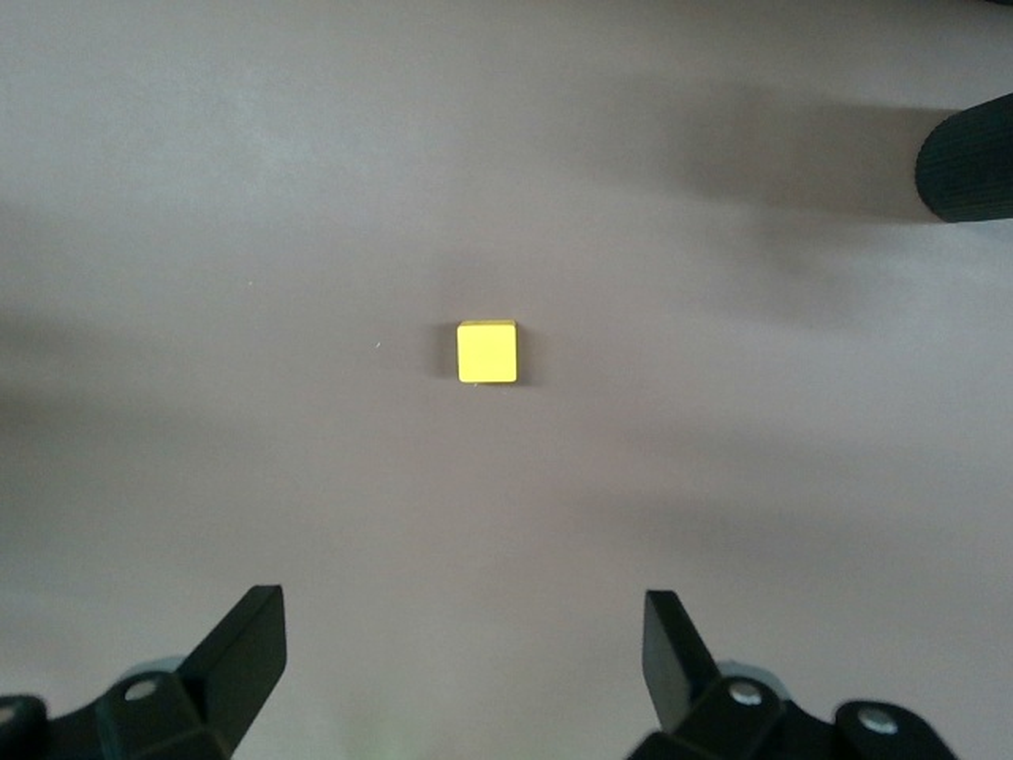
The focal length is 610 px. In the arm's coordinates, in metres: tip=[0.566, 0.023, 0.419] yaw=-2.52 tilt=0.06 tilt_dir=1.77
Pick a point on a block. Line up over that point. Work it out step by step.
Block: pixel (489, 350)
Spot straight below the gripper: (503, 381)
Error right in the picture ≈ -0.011 m
Error up in the picture ≈ 0.026 m
Picture right, in the arm's axes = (cos(yaw), sin(yaw)) = (cos(-2.52), sin(-2.52)) = (-0.813, -0.582)
Picture up, in the arm's axes = (-sin(yaw), cos(yaw)) = (0.582, -0.813)
Move = error right · picture right + error up · picture up = -0.011 · (-0.813, -0.582) + 0.026 · (0.582, -0.813) = (0.024, -0.015) m
Goal = tip + move = (0.566, 0.023) + (0.024, -0.015) = (0.590, 0.008) m
Distance to move = √(0.024² + (-0.015)²) = 0.028 m
Lined up to begin with (within 0.02 m)? 0.028 ≥ 0.02, so no
